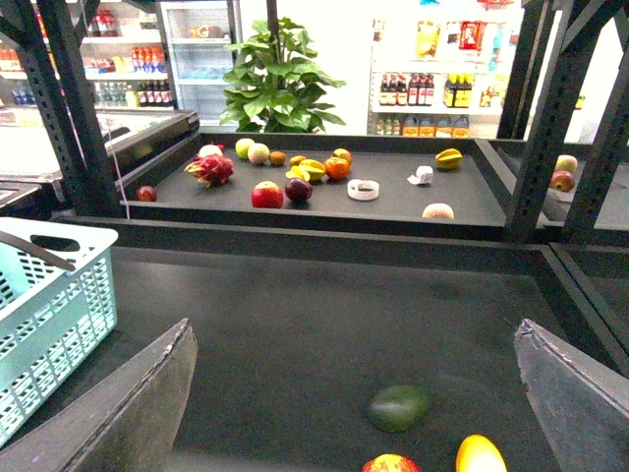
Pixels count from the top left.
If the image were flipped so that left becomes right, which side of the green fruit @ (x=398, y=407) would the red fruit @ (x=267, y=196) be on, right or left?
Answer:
Right
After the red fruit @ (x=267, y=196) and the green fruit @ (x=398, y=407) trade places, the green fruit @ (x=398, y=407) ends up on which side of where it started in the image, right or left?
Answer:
Left
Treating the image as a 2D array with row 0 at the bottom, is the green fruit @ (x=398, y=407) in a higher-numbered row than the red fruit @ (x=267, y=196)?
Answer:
No
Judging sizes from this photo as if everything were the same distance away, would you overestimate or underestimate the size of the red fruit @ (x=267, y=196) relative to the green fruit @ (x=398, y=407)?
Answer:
Underestimate
